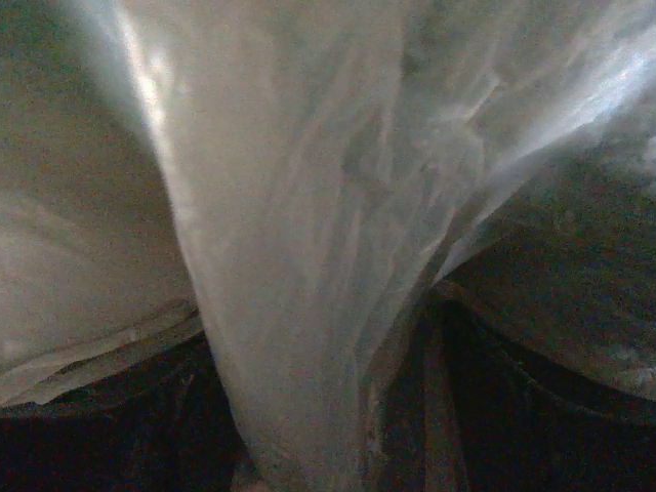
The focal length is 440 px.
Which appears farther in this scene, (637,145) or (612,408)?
(637,145)

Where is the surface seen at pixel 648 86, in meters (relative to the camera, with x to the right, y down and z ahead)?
(0.077, -0.038, 0.100)

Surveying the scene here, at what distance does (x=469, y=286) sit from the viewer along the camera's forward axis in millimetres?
135

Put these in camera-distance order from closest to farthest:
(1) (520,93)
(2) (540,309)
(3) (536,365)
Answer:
1. (3) (536,365)
2. (1) (520,93)
3. (2) (540,309)

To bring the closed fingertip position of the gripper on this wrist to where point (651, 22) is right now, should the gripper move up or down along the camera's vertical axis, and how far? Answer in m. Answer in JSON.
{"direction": "up", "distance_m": 0.073}

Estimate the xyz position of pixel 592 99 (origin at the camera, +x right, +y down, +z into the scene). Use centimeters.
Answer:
(6.6, -3.6, 10.4)

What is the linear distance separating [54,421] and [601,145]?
0.124 m

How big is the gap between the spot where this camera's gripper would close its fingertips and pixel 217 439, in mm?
60

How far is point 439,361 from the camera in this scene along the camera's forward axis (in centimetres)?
13.0

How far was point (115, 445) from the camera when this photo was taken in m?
0.062

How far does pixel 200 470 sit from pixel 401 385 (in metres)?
0.062

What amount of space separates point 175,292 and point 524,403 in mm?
107

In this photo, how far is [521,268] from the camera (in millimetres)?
132

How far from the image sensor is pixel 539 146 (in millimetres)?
113

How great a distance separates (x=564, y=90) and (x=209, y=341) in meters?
0.106

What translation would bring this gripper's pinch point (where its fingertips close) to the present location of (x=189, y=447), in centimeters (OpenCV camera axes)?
(-3.5, 1.8, -6.1)

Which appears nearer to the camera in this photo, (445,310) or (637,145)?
(637,145)

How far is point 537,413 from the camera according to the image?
6.9 cm

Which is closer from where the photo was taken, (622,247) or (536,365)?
(536,365)

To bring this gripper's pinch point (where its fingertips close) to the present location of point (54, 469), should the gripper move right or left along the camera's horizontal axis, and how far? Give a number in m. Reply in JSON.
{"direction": "left", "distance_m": 0.038}

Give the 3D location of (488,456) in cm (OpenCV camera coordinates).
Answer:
(3.6, 4.7, 9.5)

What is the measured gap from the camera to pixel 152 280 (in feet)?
0.465

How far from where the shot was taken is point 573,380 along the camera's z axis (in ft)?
0.257

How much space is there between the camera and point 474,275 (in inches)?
5.32

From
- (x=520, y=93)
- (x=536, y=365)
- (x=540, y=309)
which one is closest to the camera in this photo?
(x=536, y=365)

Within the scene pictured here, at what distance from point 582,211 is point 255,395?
105 mm

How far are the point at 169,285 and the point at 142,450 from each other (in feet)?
0.256
